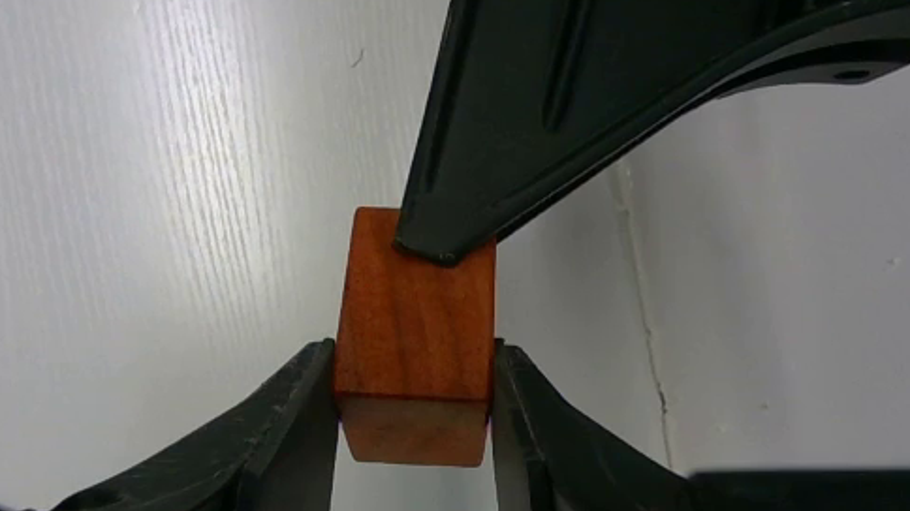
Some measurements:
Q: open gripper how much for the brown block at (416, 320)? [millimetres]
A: It measures about 29 millimetres.
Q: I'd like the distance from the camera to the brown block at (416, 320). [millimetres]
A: Roughly 141 millimetres from the viewpoint.
